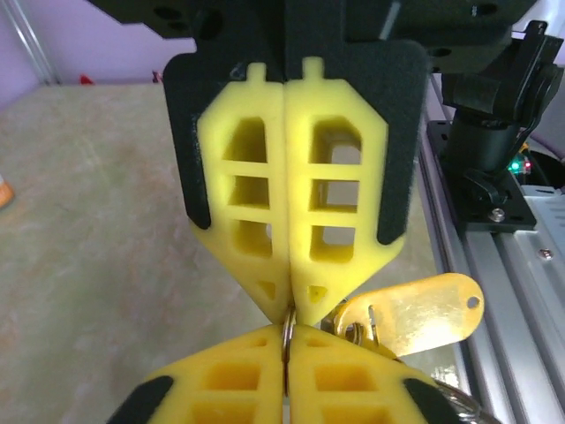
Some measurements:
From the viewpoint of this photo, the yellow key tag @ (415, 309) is 10.4 cm away.
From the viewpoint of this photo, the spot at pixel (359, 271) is 8.0 cm away.
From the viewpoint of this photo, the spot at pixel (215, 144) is 7.5 cm away.
